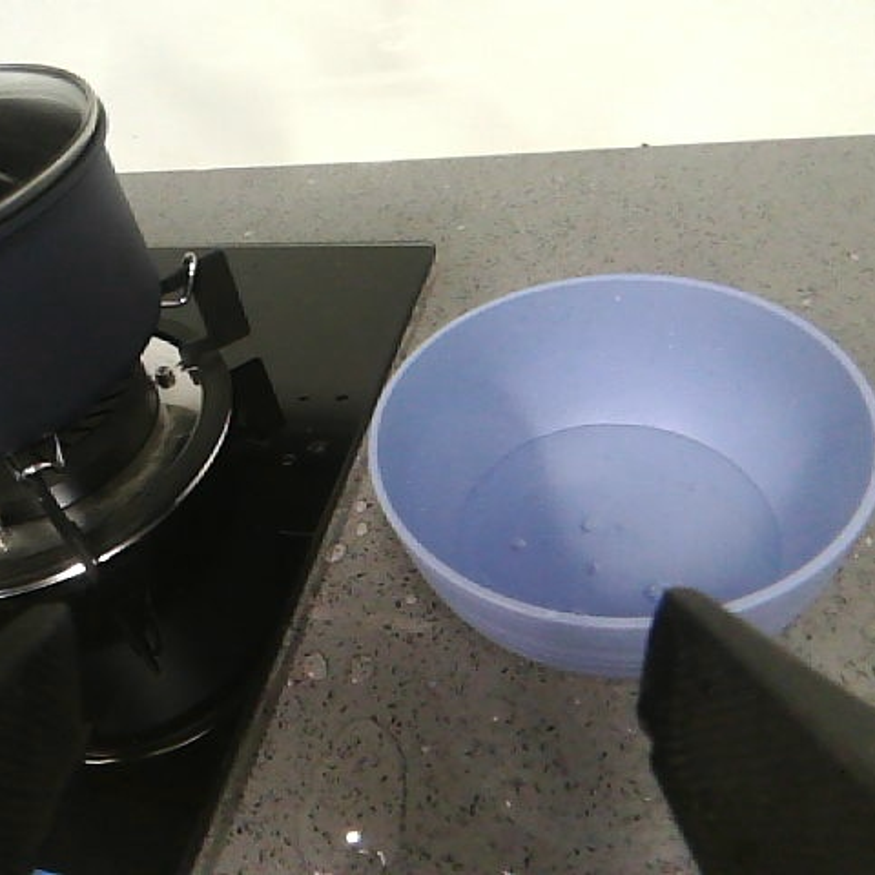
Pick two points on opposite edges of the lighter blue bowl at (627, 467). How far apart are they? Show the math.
Actual size ~ 14.2 cm
Opposite edges: (398, 537), (872, 393)
Size in the image = sqrt((872 - 398)**2 + (537 - 393)**2) = 495 px
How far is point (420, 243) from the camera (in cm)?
49.8
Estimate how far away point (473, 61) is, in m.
0.523
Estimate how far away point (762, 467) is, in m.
0.290
